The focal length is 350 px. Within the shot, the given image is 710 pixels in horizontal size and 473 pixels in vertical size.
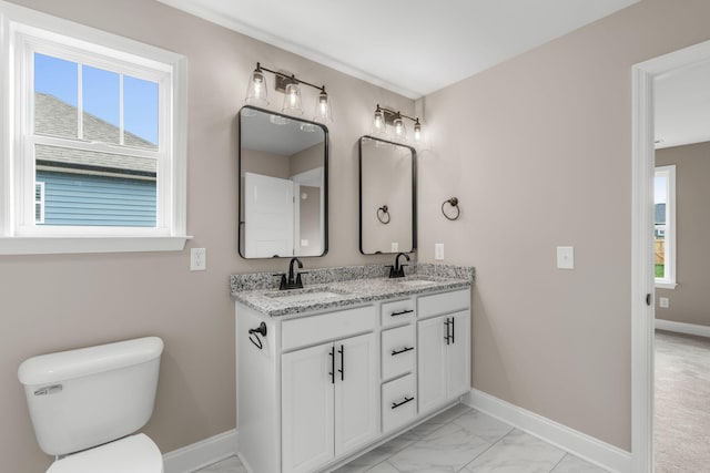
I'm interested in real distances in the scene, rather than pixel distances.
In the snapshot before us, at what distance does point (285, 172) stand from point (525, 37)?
1.69 meters

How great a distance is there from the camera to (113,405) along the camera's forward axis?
1.48 m

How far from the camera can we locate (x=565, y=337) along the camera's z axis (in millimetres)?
2125

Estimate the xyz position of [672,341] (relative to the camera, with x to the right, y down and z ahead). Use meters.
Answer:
(3.74, 1.24, 4.14)

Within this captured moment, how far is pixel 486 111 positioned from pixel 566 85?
0.52 meters

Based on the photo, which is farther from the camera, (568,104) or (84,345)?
(568,104)

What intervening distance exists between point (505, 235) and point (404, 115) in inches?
50.6

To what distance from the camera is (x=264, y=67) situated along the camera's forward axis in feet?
7.09

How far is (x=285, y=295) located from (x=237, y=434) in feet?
2.79

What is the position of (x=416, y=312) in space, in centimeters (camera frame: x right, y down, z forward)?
(38, 48, 218)

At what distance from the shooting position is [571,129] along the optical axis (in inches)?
81.9

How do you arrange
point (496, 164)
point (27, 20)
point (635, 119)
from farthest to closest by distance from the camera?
point (496, 164), point (635, 119), point (27, 20)

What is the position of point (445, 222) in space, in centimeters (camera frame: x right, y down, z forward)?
(72, -11, 278)

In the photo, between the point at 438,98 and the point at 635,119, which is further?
the point at 438,98

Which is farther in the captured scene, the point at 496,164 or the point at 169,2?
the point at 496,164

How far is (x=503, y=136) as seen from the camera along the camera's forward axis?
2.41m

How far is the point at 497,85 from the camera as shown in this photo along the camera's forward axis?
2.45 meters

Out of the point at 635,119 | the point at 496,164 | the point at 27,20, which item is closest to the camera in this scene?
the point at 27,20

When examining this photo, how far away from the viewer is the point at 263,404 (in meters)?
1.72

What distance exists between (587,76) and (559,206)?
75cm

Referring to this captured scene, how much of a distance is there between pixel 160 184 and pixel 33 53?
74 centimetres

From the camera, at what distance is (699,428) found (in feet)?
7.50

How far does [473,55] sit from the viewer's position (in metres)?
2.36
